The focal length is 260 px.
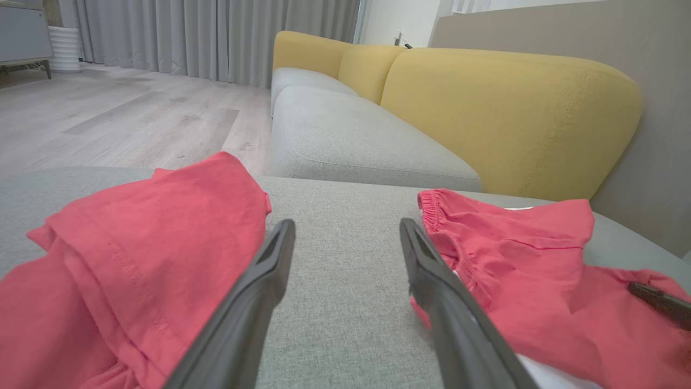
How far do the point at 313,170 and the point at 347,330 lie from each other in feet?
1.433

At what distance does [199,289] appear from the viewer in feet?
0.495

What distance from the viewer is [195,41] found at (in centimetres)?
283.0

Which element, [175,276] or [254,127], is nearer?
[175,276]

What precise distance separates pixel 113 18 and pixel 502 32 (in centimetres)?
358.0

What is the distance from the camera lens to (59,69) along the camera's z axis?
2.039 metres

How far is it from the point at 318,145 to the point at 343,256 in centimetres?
43.2

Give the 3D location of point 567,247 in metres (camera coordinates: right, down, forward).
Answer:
(0.212, 0.038, 0.247)

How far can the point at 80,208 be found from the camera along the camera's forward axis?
0.152 metres

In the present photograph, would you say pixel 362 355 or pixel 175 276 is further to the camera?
pixel 362 355

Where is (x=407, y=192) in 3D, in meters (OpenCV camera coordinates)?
(0.096, -0.024, 0.416)

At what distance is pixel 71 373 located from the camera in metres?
0.112

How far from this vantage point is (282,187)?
35.2 cm

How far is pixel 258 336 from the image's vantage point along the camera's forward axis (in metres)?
0.067

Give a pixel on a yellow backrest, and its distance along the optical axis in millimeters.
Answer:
(502, 108), 753 millimeters

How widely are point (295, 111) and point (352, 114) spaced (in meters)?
0.195

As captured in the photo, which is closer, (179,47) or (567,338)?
(567,338)

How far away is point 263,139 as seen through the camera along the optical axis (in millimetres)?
1588
